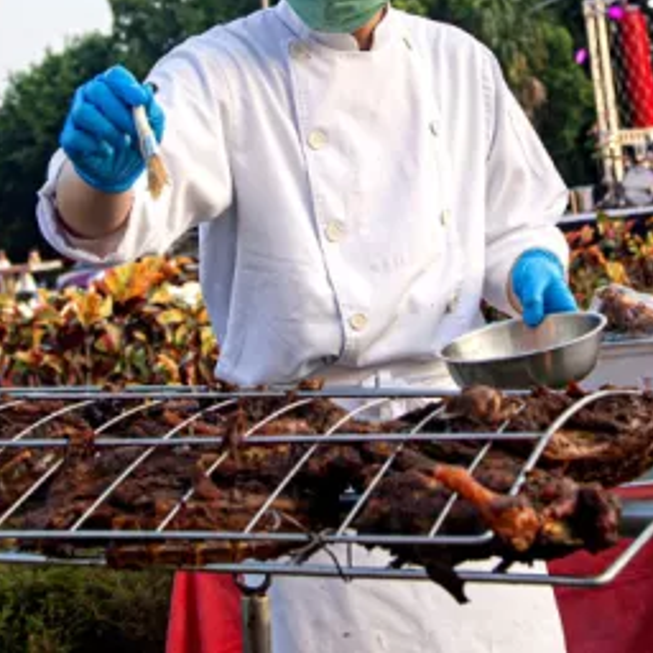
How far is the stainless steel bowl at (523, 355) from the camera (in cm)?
221.3
